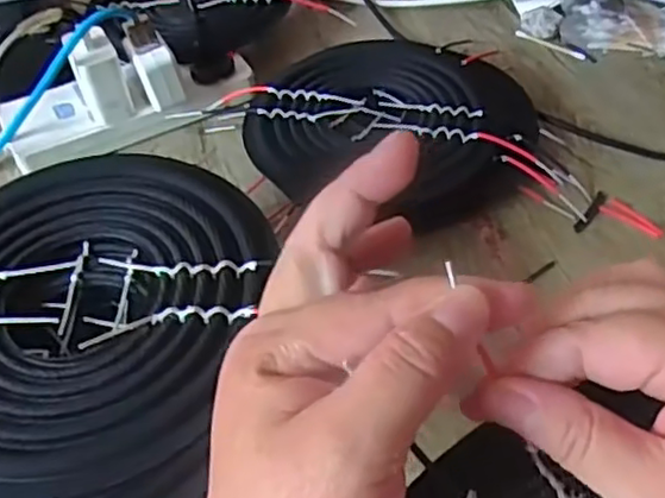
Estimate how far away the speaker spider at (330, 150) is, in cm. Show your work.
Opposite edges: (243, 118), (519, 182)
Physical span ≈ 21.5 cm
Span in the image = √((519 − 243)² + (182 − 118)²) = 283 px
Focal length ≈ 760 px
Depth = focal length × physical span / span in the image = 760 × 21.5 / 283 = 57.7 cm
